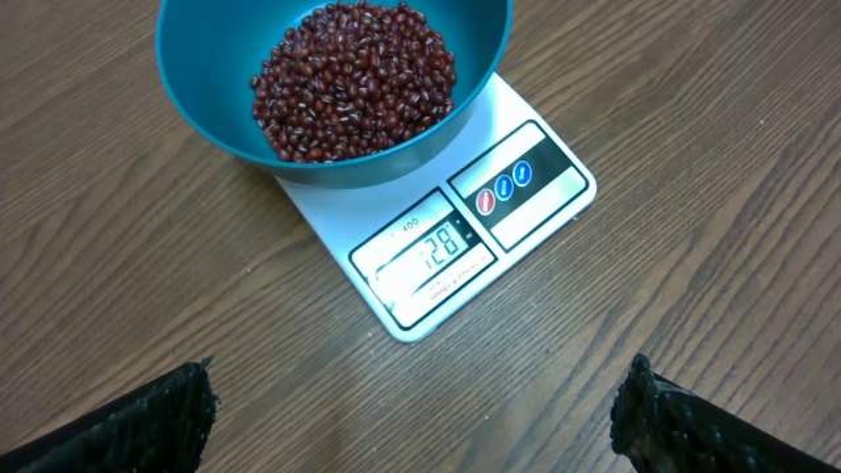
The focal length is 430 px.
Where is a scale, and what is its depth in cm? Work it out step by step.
Pixel: (425, 234)
Opposite edges: (341, 266), (539, 117)
Apparent size = √((539 − 341)² + (266 − 117)²) = 248 px
Real size ≈ 15.1 cm
Distance from the camera = focal length × real size / apparent size = 430 × 15.1 / 248 = 26.2 cm
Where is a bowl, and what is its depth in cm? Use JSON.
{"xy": [217, 37], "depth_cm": 23.2}
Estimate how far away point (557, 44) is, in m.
0.30
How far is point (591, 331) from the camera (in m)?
0.24
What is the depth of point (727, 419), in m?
0.07
